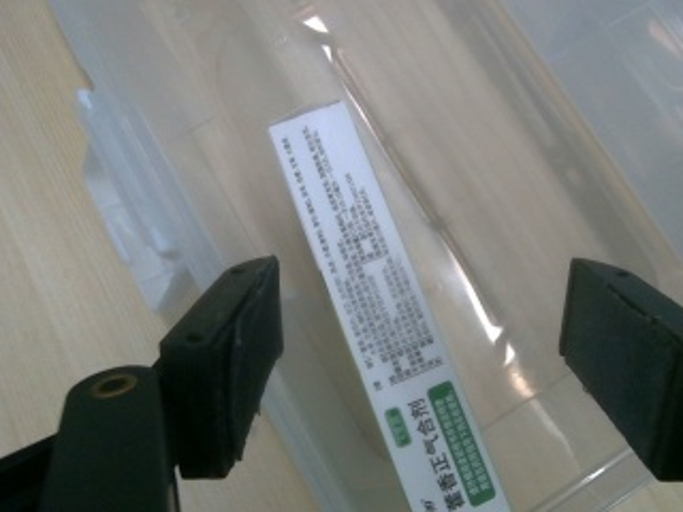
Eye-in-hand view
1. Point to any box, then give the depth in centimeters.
x=383, y=289, 14 cm
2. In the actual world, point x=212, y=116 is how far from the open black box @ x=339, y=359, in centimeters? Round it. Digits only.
Can't see any open black box
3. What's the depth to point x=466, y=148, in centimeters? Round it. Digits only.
24
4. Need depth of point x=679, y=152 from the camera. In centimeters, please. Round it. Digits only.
24
